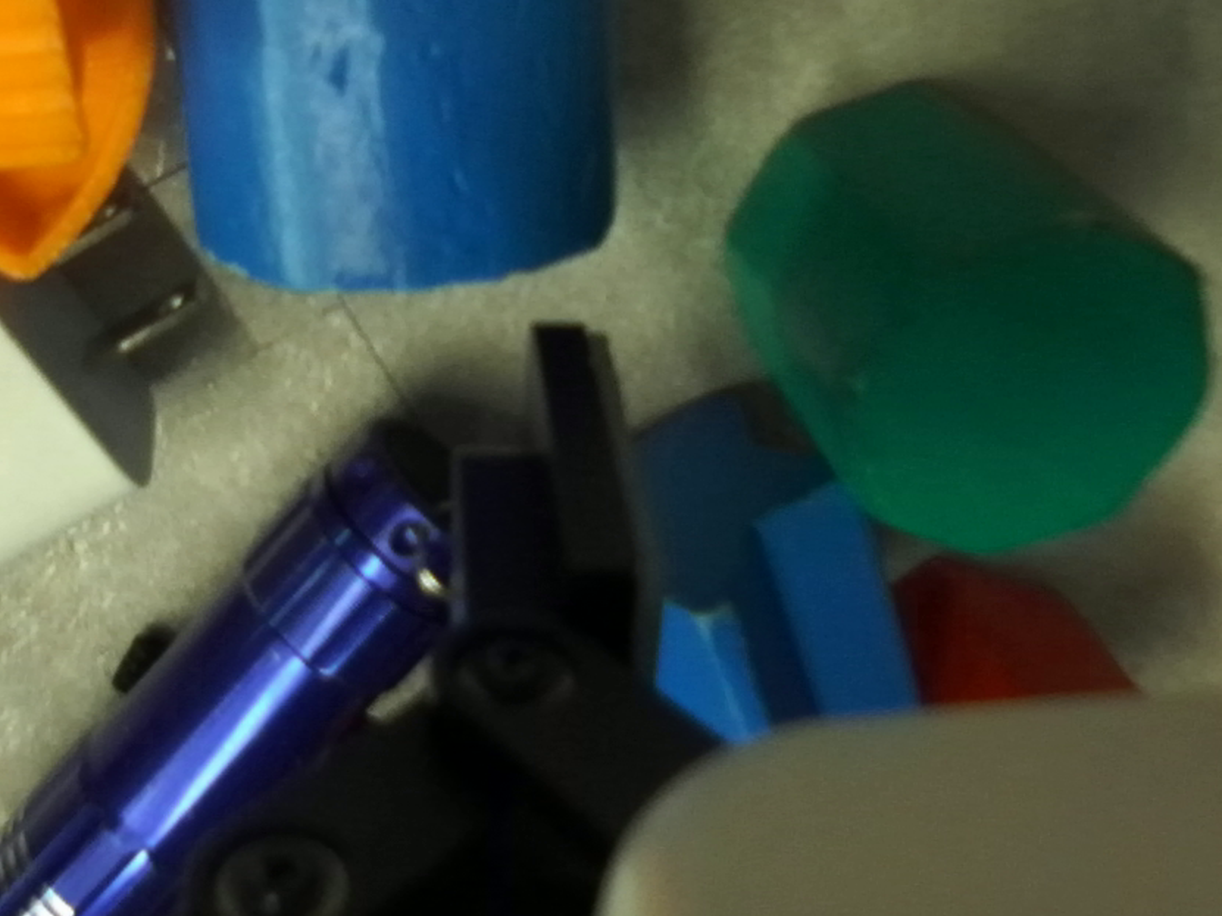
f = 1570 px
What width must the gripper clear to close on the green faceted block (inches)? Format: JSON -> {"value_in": 2.1}
